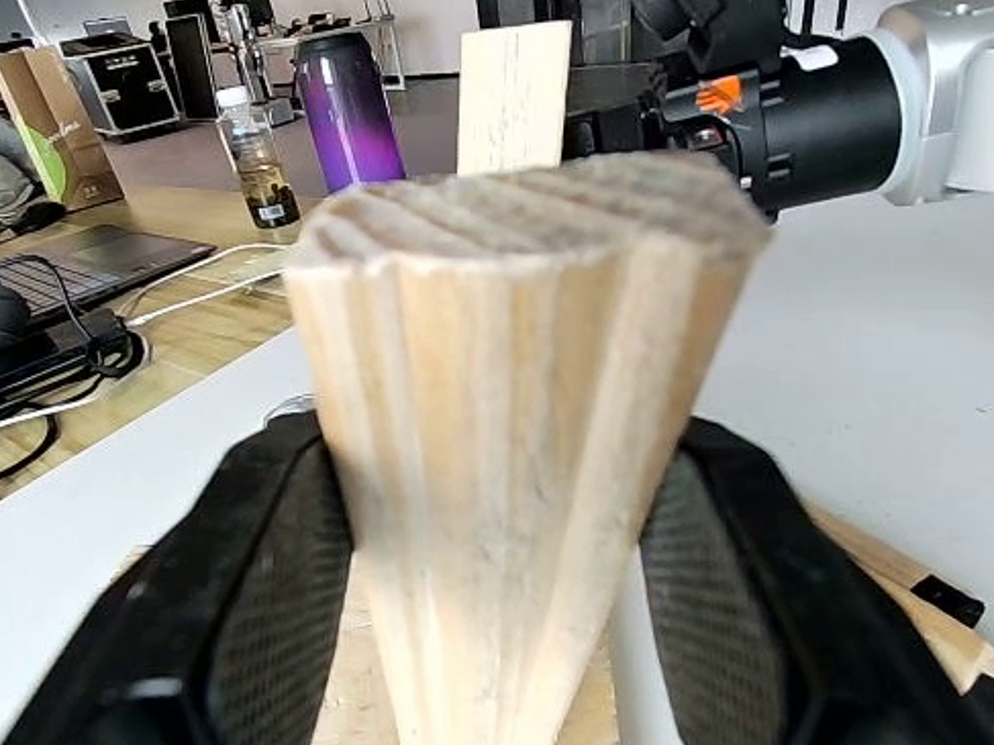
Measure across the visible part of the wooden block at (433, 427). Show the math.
Real span ≈ 4.5 cm
Edges: (314, 377), (644, 516)
Span in pixels = sqrt((644 - 314)^2 + (516 - 377)^2) = 358 px
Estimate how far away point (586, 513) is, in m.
0.08
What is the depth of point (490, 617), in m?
0.09
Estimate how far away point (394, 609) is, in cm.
9.5
